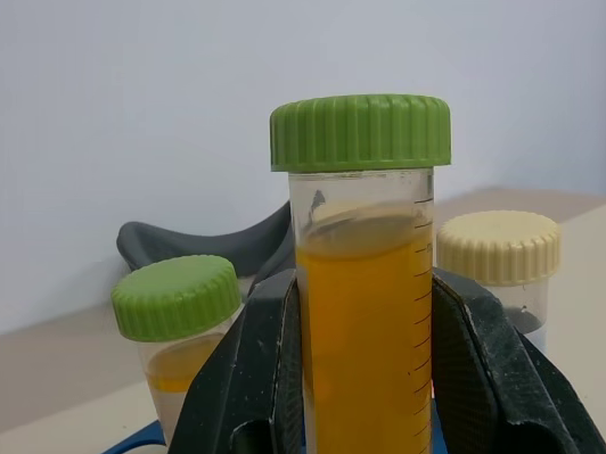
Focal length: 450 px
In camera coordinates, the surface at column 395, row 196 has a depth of 7.8 centimeters.
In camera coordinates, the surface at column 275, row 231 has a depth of 46.9 centimeters.
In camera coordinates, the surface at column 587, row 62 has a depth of 80.8 centimeters.
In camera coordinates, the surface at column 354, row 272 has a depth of 8.0 centimeters.
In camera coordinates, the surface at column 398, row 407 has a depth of 8.6 centimeters.
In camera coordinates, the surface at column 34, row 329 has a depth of 42.7 centimeters.
